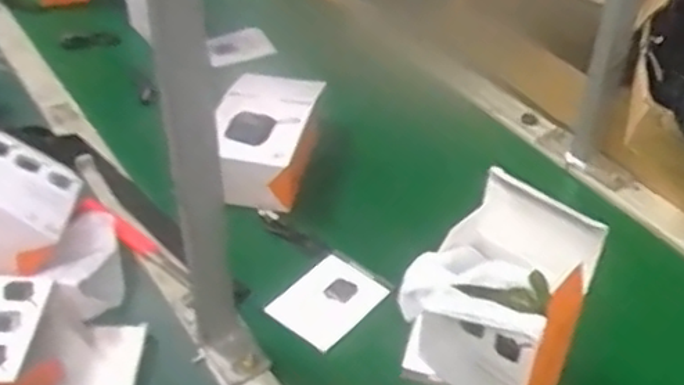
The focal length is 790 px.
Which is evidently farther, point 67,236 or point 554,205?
point 67,236

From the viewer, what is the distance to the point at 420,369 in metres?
0.641

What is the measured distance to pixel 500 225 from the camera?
58.3 cm

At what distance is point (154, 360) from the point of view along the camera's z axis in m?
0.623

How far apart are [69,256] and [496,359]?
351 millimetres

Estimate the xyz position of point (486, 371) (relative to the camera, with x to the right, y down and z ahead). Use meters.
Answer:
(0.105, 0.131, 0.582)

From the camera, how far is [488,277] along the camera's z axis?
1.872 feet

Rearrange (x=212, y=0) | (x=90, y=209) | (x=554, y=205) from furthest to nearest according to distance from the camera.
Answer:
1. (x=212, y=0)
2. (x=90, y=209)
3. (x=554, y=205)

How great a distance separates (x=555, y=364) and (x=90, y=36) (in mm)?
690

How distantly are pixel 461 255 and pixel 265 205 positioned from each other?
238 millimetres

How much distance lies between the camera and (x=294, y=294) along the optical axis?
690mm

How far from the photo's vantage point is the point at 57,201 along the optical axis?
68.5cm

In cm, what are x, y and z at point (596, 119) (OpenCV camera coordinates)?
(25.2, -7.2, 78.9)

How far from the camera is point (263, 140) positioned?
2.464 ft

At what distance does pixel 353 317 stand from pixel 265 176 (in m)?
0.155

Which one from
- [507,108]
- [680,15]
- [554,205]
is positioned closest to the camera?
[554,205]

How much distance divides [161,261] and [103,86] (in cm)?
39.8

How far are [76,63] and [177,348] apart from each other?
19.16 inches

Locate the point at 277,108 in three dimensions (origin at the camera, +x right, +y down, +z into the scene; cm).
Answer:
(-6.6, -8.5, 80.1)

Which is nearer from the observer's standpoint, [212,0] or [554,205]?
[554,205]

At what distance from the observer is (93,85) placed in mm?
1002

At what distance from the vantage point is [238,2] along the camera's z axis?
44.16 inches

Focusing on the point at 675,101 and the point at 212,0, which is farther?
the point at 212,0
